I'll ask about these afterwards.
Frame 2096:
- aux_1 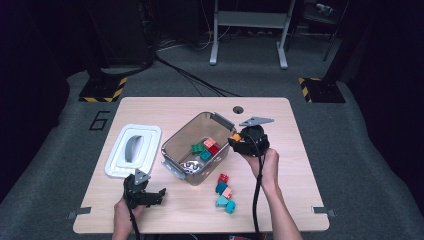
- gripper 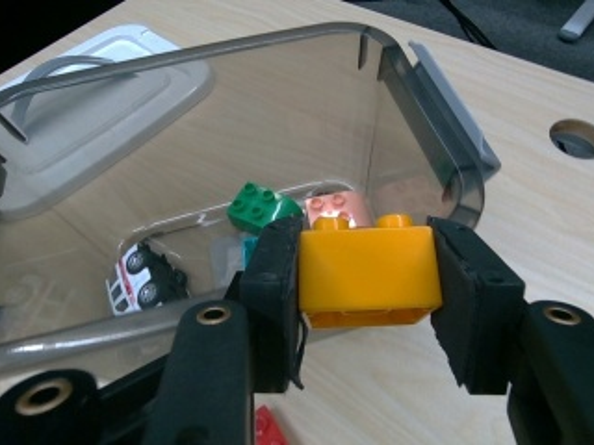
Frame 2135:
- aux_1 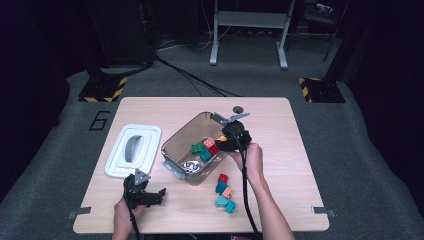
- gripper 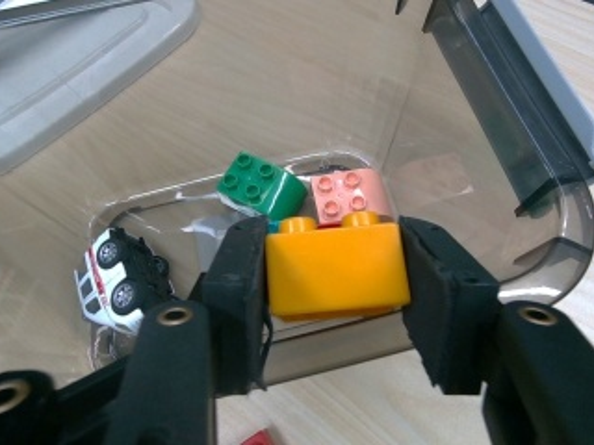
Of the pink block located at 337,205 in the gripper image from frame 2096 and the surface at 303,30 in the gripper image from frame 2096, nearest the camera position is the surface at 303,30 in the gripper image from frame 2096.
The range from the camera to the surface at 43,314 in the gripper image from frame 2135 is 244 millimeters.
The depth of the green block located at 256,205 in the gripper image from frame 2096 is 304 millimeters.
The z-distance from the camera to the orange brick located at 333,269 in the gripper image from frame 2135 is 93 millimeters.
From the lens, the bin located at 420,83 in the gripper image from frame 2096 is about 206 millimeters away.
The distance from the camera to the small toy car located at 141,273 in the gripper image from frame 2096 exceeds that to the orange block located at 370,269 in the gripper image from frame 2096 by 164 millimeters.
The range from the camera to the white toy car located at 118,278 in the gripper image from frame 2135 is 202 millimeters.
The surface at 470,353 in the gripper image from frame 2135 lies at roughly 74 millimeters from the camera.
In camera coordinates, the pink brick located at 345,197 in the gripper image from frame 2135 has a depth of 238 millimeters.
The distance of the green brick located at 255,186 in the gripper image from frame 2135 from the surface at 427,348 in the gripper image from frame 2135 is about 176 millimeters.
